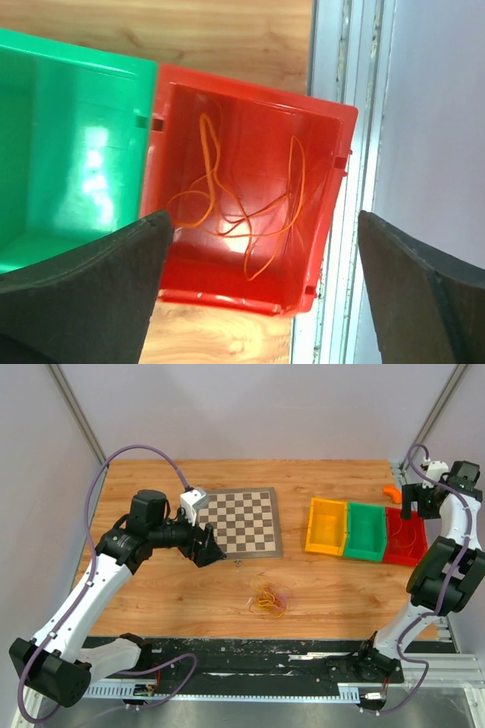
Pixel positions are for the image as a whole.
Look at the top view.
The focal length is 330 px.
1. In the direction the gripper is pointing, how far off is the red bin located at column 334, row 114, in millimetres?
75 millimetres
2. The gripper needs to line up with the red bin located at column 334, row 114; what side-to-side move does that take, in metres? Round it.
right 0.04 metres
